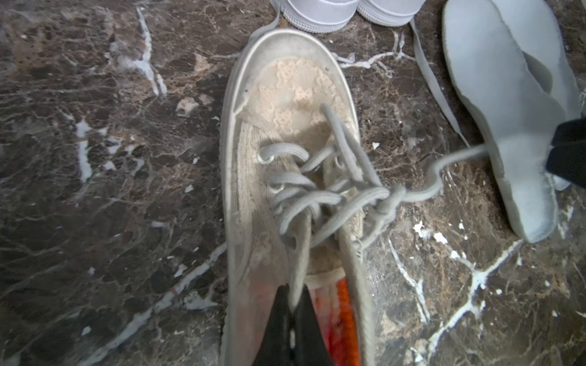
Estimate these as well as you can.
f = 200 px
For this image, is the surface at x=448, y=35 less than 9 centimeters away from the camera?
No

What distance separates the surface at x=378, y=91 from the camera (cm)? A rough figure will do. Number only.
20

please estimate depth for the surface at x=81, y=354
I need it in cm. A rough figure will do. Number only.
12

